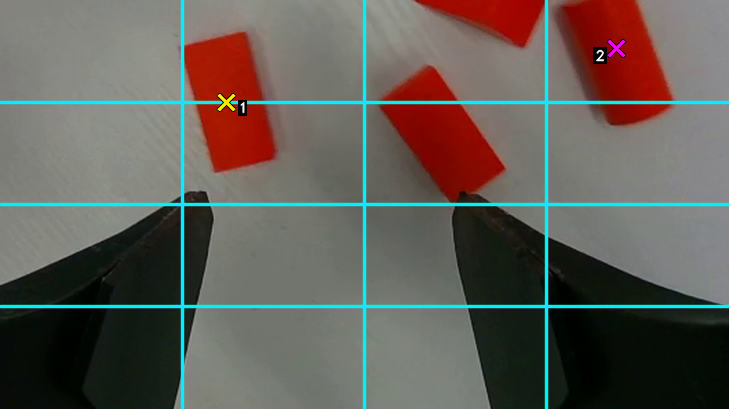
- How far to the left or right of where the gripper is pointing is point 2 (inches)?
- 4.0 in right.
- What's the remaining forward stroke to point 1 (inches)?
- 2.3 in.
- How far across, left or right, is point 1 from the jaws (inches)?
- 1.5 in left.
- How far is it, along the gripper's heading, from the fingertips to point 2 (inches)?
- 2.5 in.
